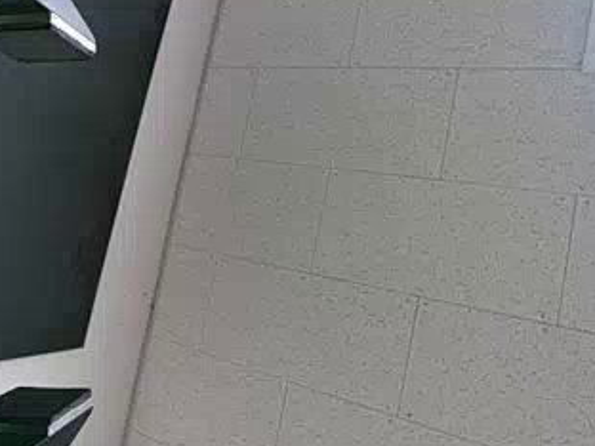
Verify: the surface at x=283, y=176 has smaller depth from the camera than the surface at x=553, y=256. No.
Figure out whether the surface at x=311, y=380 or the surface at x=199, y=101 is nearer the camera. surface at x=311, y=380
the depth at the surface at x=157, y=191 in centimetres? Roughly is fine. 124
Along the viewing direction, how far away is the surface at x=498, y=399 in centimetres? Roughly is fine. 90
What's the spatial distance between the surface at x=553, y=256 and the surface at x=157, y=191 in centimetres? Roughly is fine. 106
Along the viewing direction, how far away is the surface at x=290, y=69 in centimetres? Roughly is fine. 123
